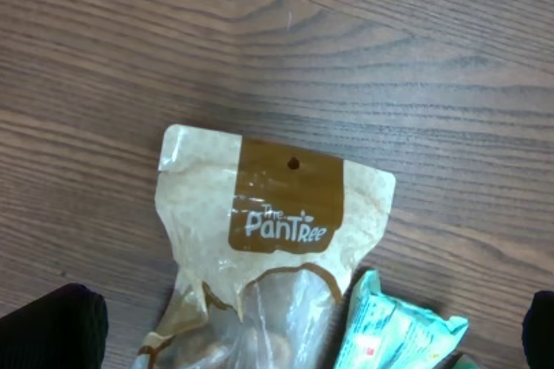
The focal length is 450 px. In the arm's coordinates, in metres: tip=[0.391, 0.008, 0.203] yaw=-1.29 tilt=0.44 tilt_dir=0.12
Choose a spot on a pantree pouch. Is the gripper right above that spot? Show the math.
Pantree pouch: pixel (274, 209)
Where the gripper would land: (287, 208)
Offset right in the picture ~ -0.008 m
Offset up in the picture ~ -0.001 m
Picture right, in the arm's axes = (cos(yaw), sin(yaw)) = (cos(-1.29), sin(-1.29)) = (0.277, -0.961)
Picture up, in the arm's axes = (-sin(yaw), cos(yaw)) = (0.961, 0.277)
Move = offset right * picture right + offset up * picture up = -0.008 * (0.277, -0.961) + (-0.001) * (0.961, 0.277) = (-0.003, 0.007) m
Goal = tip + move = (0.391, 0.008) + (-0.003, 0.007) = (0.388, 0.015) m
Length of the move = sqrt((-0.003)**2 + 0.007**2) = 0.008 m
Lined up (within 0.02 m)? 0.008 < 0.02, so yes
